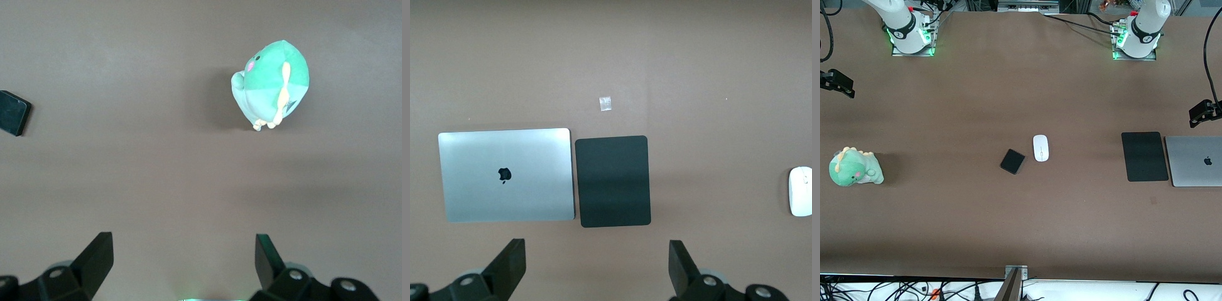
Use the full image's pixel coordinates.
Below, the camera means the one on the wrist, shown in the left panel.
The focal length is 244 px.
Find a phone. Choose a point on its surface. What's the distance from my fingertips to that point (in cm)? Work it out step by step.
Where the fingertips would meet: pixel (186, 239), depth ~ 16.4 cm
Phone: pixel (13, 113), depth ~ 54.7 cm
Ahead = object depth - fingertip depth = 54.7 - 16.4 = 38.3 cm
Right of the fingertips ~ -41.9 cm
Down from the fingertips ~ -14.7 cm
Distance = sqrt(ahead**2 + right**2 + down**2) = sqrt(38.3**2 + (-41.9)**2 + (-14.7)**2) = 58.6 cm
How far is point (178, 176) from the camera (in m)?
0.59
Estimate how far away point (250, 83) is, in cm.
39.3
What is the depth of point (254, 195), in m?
0.59
